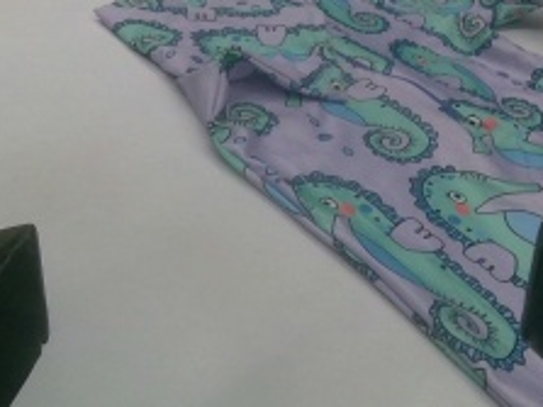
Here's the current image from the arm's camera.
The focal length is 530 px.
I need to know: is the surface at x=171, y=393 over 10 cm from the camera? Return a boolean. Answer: True
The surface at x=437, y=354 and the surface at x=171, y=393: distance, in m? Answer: 0.099
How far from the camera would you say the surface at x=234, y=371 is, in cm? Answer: 18.2
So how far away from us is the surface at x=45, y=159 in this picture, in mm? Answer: 248
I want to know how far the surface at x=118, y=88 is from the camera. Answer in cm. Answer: 30.4
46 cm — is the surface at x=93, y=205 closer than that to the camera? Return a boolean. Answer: True
